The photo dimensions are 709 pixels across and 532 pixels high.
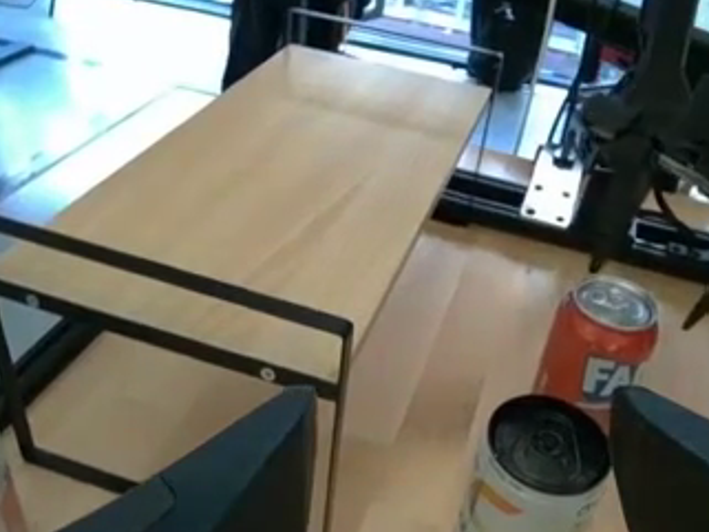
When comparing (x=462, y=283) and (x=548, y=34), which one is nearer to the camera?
(x=462, y=283)

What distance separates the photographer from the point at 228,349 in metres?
0.343

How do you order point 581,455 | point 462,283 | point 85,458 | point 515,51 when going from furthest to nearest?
point 515,51 > point 462,283 > point 85,458 > point 581,455

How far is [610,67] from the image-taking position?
39.66 inches

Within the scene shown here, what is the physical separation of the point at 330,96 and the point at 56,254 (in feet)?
0.928

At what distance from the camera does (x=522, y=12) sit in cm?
109.2

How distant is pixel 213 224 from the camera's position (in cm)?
42.5

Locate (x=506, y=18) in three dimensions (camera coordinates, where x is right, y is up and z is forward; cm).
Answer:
(24.1, 39.0, 112.5)

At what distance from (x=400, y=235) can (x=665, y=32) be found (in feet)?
0.691

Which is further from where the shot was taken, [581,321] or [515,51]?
[515,51]

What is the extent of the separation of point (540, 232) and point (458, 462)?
30.9 centimetres

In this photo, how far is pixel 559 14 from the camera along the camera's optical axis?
1.044m

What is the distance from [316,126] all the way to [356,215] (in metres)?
0.124

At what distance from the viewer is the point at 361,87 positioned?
617 millimetres

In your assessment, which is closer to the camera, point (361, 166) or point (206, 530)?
point (206, 530)

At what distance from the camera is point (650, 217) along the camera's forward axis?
73.3 cm

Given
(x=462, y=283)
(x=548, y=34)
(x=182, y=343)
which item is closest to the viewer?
(x=182, y=343)

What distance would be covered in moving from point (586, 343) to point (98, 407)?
32.8 centimetres

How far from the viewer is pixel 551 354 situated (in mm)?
467

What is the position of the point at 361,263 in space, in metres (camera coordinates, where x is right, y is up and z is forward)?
(0.004, 0.001, 0.407)

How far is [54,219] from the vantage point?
41.2 centimetres

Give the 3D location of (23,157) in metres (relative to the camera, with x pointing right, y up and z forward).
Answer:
(-1.083, 0.354, 2.414)

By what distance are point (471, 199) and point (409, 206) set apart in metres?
0.292
